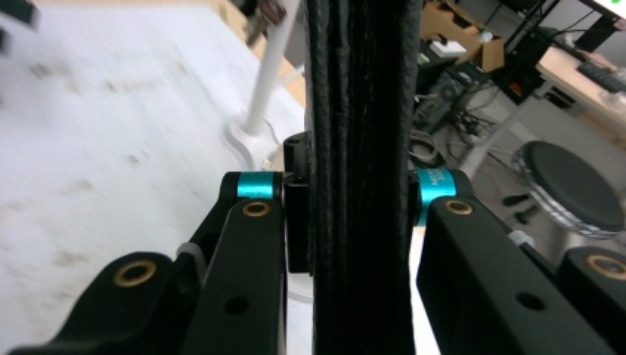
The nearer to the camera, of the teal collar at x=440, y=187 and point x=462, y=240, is point x=462, y=240.
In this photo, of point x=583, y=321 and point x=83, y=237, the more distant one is point x=83, y=237.
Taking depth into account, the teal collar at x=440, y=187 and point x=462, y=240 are 25 mm apart.
